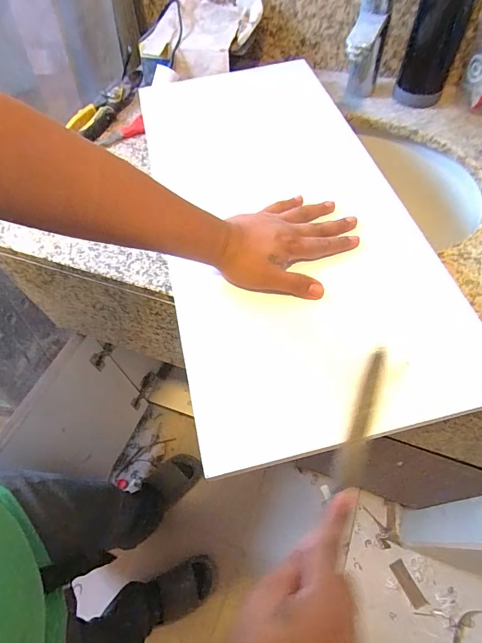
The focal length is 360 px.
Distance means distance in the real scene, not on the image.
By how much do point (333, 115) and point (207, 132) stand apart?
0.849 ft

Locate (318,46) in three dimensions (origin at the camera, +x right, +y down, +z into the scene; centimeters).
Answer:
(14.7, -51.9, 69.9)

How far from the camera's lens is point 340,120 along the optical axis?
1.963ft

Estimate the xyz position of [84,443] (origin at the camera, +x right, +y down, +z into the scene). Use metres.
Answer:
(-0.399, 0.317, 0.903)

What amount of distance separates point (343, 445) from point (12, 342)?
970mm

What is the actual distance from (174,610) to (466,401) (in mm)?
1030

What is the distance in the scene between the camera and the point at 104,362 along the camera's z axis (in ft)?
2.886

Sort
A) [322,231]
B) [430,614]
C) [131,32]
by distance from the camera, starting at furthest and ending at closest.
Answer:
1. [430,614]
2. [131,32]
3. [322,231]

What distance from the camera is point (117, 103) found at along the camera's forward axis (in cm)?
68.1

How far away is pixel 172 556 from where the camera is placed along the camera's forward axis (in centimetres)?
103.4

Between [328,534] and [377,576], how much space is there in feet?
3.212

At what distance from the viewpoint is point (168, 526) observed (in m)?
1.091

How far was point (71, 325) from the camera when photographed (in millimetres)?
696

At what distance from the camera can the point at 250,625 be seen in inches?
9.02

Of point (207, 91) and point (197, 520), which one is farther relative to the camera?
point (197, 520)

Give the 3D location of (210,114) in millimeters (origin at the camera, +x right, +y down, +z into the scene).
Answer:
(-60, -400, 714)

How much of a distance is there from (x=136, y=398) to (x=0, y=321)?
0.412m

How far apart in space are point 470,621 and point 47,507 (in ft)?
3.691

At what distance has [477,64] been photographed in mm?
572

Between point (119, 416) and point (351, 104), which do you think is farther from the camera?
point (119, 416)

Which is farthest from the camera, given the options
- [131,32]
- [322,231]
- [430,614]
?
[430,614]

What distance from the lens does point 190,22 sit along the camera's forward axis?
0.692m

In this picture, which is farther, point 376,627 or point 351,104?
point 376,627
